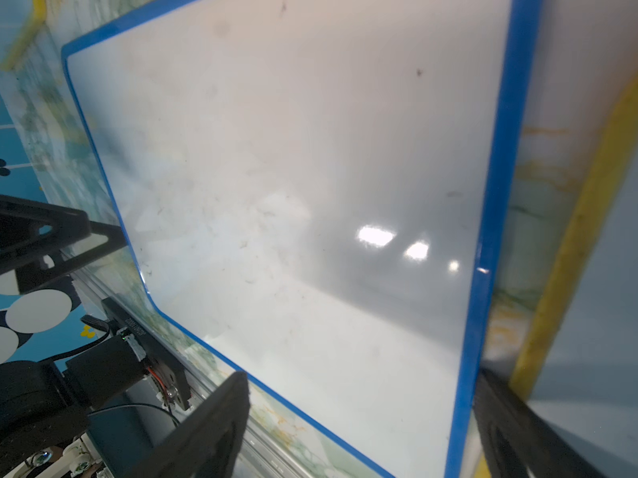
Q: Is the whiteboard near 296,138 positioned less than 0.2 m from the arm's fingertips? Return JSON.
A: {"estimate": true}
